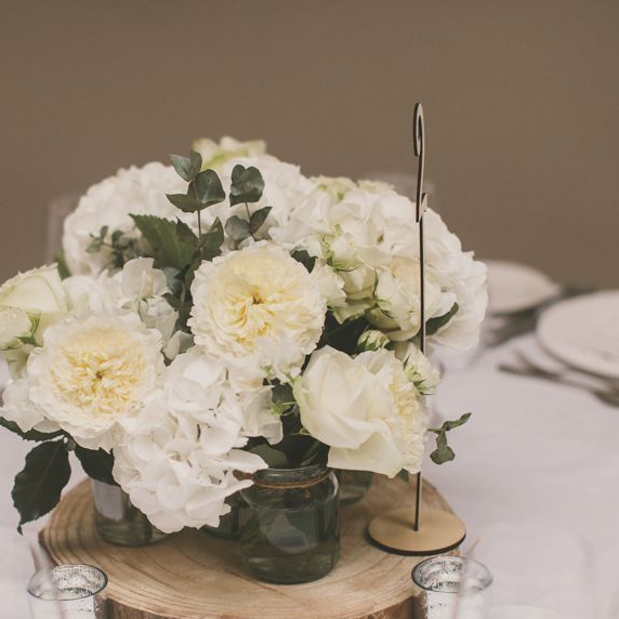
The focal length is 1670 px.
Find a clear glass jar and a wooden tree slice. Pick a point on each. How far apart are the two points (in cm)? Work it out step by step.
Clear glass jar: pixel (290, 524), depth ≈ 121.0 cm
Wooden tree slice: pixel (244, 608), depth ≈ 119.2 cm
Difference in the image plane ≈ 6.7 cm
Depth difference = 121.0 - 119.2 = 1.8 cm
Straight-line distance = √(difference in the image plane² + depth difference²) = √(6.7² + 1.8²) = 6.9 cm
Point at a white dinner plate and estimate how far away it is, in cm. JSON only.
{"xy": [516, 287], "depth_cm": 188.8}
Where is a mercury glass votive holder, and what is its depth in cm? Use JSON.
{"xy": [73, 613], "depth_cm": 116.9}
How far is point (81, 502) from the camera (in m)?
1.372
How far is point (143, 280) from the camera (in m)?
1.218
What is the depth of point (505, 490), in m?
1.424
